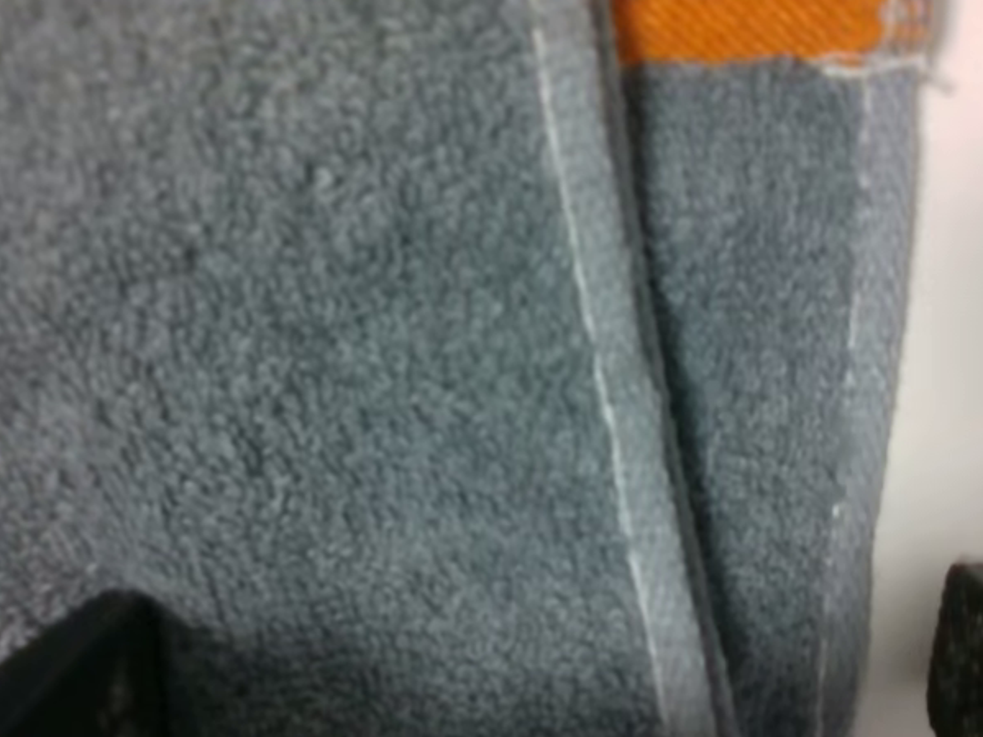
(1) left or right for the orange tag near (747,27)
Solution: Right, no doubt.
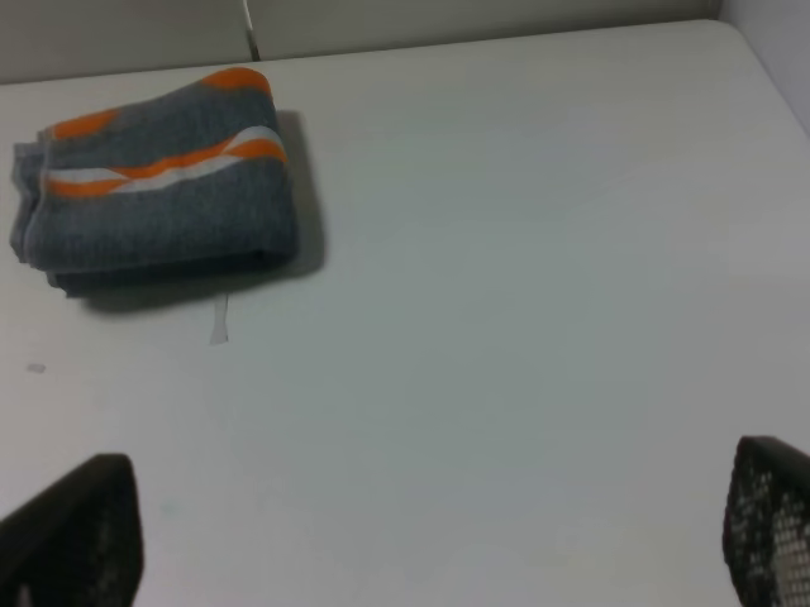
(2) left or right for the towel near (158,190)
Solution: Left, no doubt.
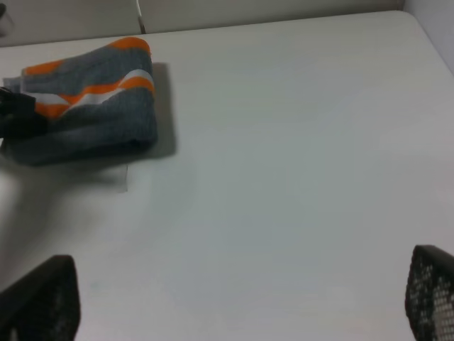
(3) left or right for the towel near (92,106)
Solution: Left, no doubt.
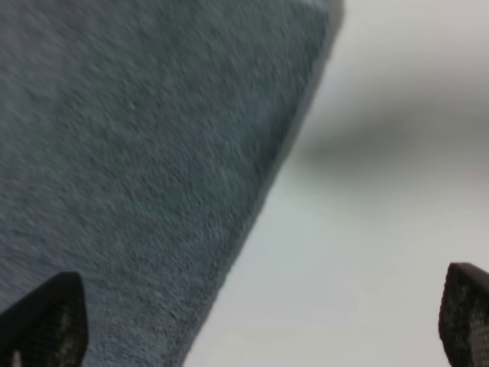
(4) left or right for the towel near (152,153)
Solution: Left, no doubt.
